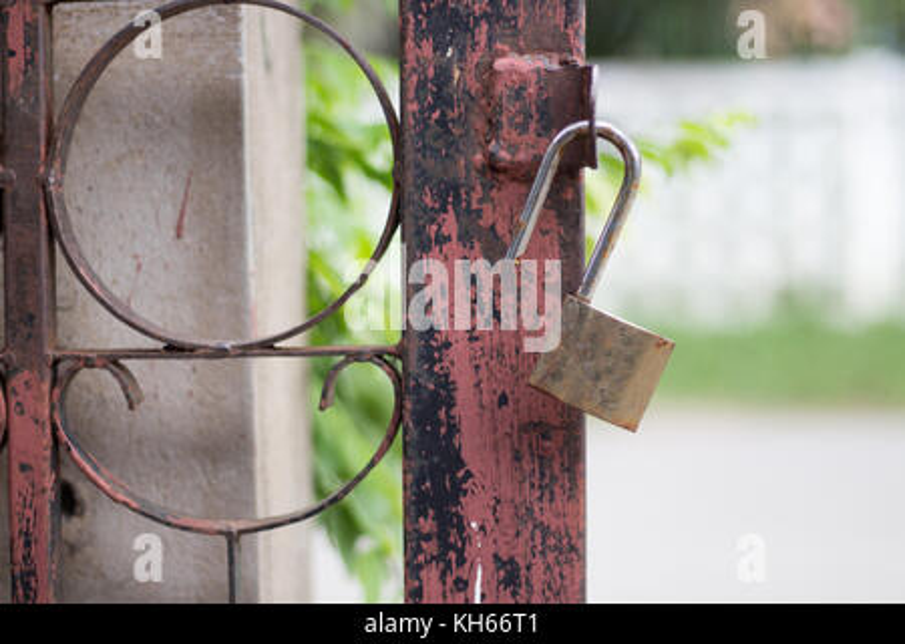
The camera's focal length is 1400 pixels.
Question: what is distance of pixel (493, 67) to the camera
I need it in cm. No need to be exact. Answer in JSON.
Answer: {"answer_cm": 44}

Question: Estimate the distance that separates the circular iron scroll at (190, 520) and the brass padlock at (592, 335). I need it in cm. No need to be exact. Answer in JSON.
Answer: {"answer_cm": 15}

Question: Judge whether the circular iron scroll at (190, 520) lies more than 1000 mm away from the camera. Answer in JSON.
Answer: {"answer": false}

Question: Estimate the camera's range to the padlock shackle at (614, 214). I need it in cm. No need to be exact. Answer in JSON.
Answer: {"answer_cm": 42}

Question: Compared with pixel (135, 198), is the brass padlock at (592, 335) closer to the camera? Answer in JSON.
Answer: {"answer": true}

